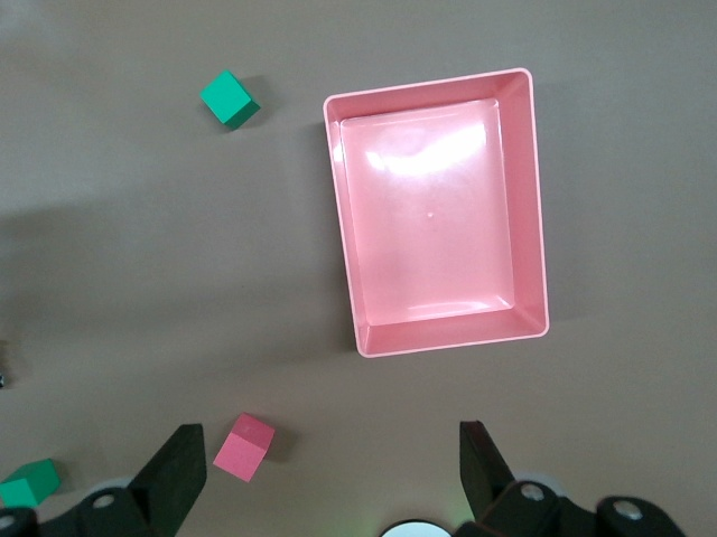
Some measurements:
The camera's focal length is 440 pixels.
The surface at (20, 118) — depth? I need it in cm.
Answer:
60.5
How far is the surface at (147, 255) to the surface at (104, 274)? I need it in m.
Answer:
0.074
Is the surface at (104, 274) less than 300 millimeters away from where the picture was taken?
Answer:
no
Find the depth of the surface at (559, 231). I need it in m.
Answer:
0.614
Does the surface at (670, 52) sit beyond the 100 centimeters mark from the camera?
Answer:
no
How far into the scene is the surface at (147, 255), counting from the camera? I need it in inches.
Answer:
25.1
